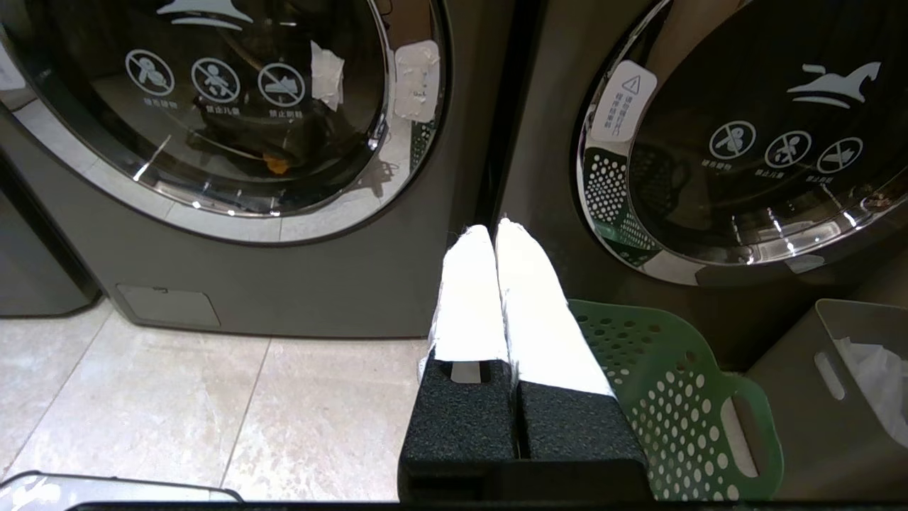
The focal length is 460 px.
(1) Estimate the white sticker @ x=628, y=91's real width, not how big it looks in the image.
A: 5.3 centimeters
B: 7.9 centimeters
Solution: A
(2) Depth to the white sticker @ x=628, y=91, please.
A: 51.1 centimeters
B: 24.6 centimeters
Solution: A
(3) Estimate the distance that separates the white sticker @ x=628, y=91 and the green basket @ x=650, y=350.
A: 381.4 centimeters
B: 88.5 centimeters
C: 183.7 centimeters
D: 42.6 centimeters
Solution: D
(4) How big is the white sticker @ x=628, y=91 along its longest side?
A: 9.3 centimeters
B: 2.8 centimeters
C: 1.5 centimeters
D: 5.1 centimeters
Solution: A
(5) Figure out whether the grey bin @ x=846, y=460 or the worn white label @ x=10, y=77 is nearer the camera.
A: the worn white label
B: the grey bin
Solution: A
